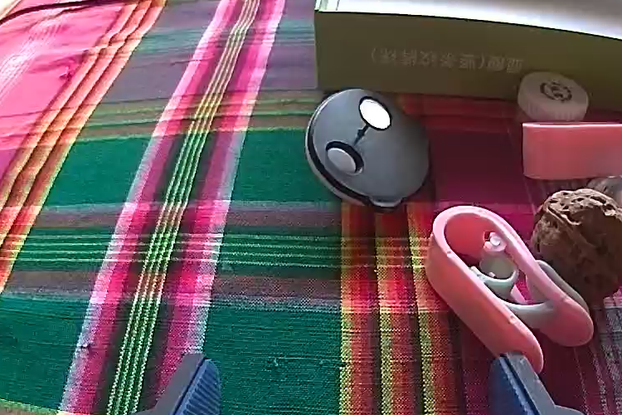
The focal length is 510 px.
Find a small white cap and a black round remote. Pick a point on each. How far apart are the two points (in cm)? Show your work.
Small white cap: pixel (554, 96), depth ≈ 17.2 cm
Black round remote: pixel (367, 150), depth ≈ 15.5 cm
Gap across the image ≈ 7.3 cm
Depth gap = 17.2 − 15.5 = 1.7 cm
Total distance = √(gap across the image² + depth gap²) = √(7.3² + 1.7²) = 7.5 cm
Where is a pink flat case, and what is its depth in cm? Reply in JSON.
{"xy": [587, 150], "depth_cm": 15.2}
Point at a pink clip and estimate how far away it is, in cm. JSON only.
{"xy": [508, 279], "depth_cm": 12.5}
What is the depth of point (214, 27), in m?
0.248
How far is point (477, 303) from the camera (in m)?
0.121
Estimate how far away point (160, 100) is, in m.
0.204
